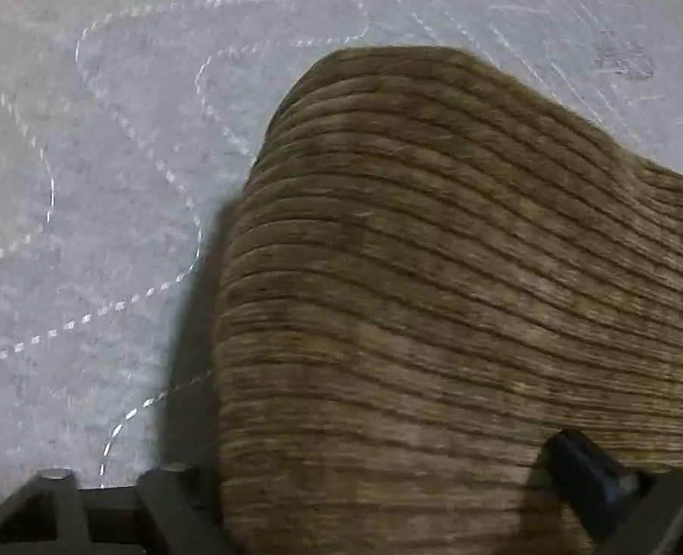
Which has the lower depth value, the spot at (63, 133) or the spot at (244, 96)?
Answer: spot at (63, 133)
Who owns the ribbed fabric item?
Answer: I can't tell from the photo who owns it.
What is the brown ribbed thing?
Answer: It looks like a soft item covered in brown corduroy-like fabric, possibly a cushion.
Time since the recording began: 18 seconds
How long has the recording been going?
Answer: The recording has been going for 18 seconds.
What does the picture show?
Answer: A brown ribbed fabric item, possibly a cushion, rests on a grey surface with wavy dashed white lines, with dark gripper parts at the bottom edge.
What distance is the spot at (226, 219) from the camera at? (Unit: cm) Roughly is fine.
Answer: 19
